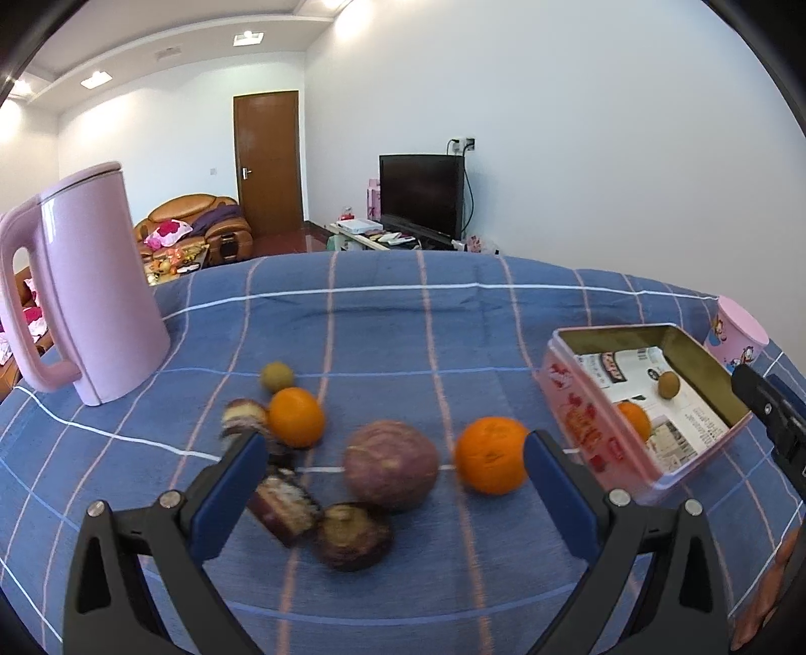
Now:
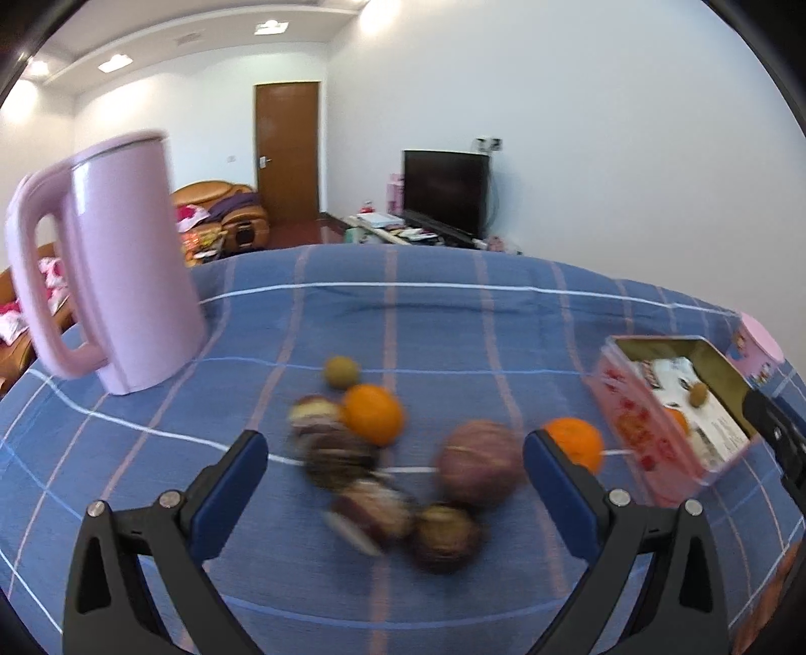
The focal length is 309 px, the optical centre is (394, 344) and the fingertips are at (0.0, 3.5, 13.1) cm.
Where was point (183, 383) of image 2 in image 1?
[144, 393]
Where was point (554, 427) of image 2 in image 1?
[477, 427]
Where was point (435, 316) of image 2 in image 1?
[375, 319]
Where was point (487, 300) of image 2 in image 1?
[427, 300]
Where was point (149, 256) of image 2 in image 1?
[112, 279]
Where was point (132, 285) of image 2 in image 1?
[98, 306]
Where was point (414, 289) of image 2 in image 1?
[355, 294]
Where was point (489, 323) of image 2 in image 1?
[429, 323]
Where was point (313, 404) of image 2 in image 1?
[241, 407]
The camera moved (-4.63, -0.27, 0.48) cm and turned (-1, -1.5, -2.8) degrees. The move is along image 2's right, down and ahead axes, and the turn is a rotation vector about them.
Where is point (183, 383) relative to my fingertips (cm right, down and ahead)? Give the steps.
Same point in image 1: (144, 393)
Lens distortion: too large to triangulate
Depth ≈ 21.6 cm
Right of the camera ≈ -17.9 cm
Down from the camera ≈ 3.2 cm
Offset = (right, down, depth) - fingertips = (-17.9, 3.2, 21.6) - (0.0, 3.5, 13.1) = (-17.9, -0.3, 8.5) cm
Would the fingertips close on that exact spot? no
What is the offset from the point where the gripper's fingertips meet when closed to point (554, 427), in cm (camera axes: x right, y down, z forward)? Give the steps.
Same point in image 1: (477, 427)
Lens distortion: too large to triangulate
Depth ≈ 16.0 cm
Right of the camera ≈ 9.4 cm
Down from the camera ≈ 4.9 cm
Offset = (right, down, depth) - fingertips = (9.4, 4.9, 16.0) - (0.0, 3.5, 13.1) = (9.4, 1.4, 2.9) cm
Would the fingertips close on that exact spot? no
